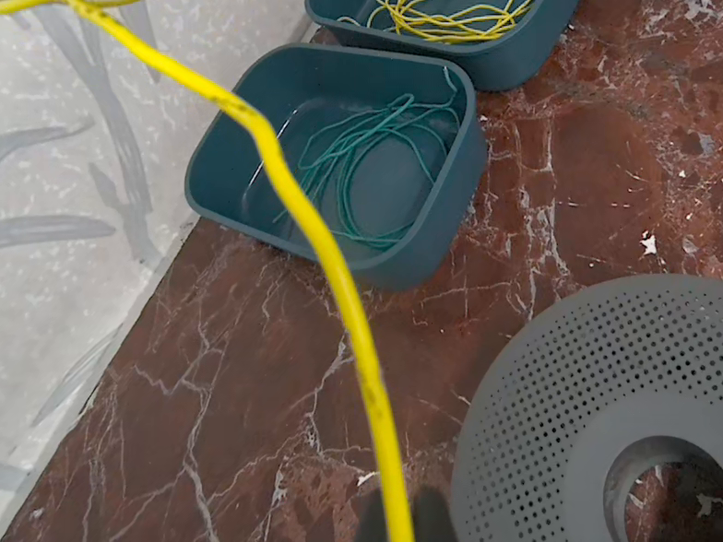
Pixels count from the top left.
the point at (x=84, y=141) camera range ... 55.1 cm.
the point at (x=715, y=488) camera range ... 32.2 cm.
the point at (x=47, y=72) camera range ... 51.2 cm.
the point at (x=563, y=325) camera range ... 32.2 cm.
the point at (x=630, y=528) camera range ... 33.6 cm.
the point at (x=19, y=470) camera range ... 60.2 cm.
